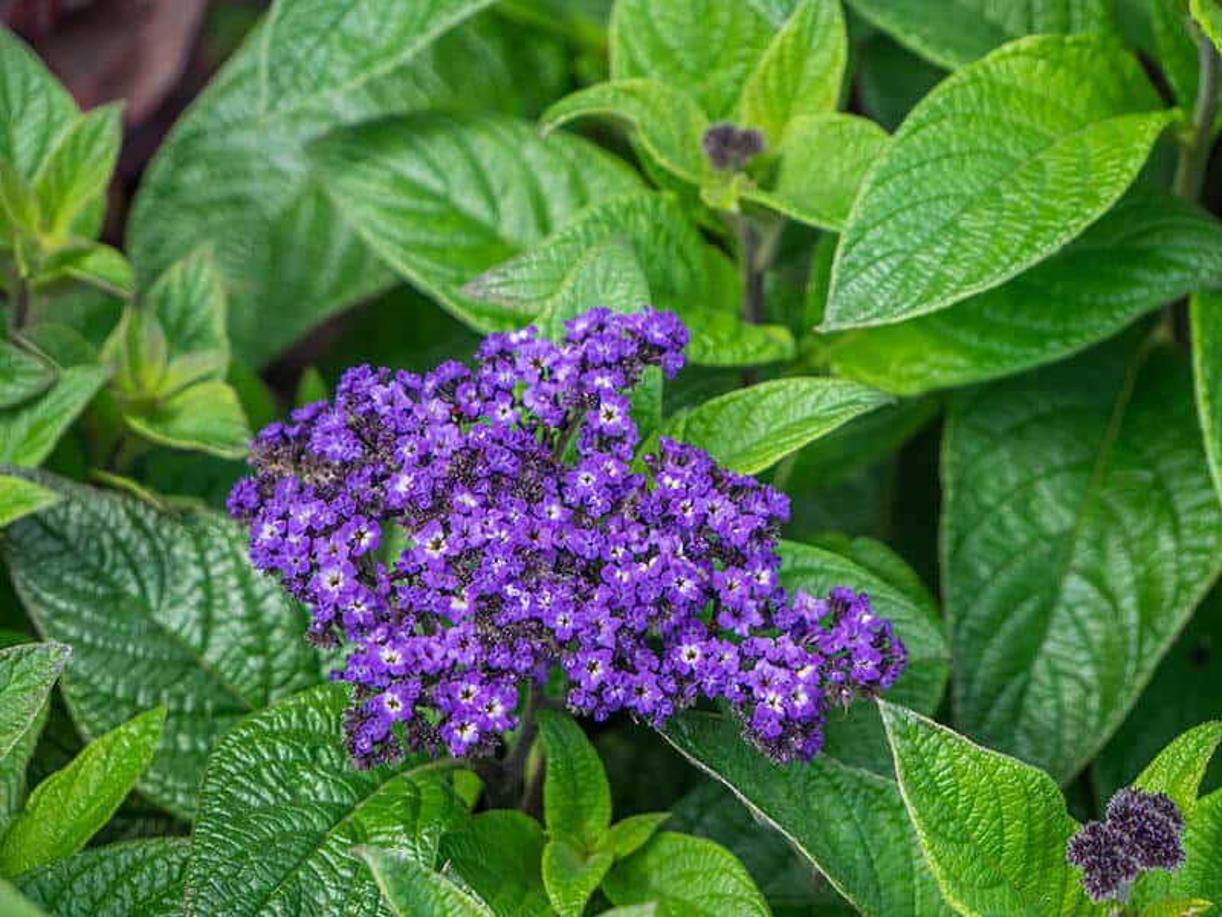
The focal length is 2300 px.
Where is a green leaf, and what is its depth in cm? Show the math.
Location: (992, 176)
Edge pixels: (824, 320), (1135, 60)
Span in the image = sqrt((1135 - 824)^2 + (320 - 60)^2) = 405 px
Real span ≈ 6.3 cm
Depth = focal length * real span / span in the image = 2300 * 6.3 / 405 = 35.8 cm
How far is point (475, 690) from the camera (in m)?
0.303
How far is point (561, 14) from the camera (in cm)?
45.2
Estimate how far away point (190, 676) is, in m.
0.358
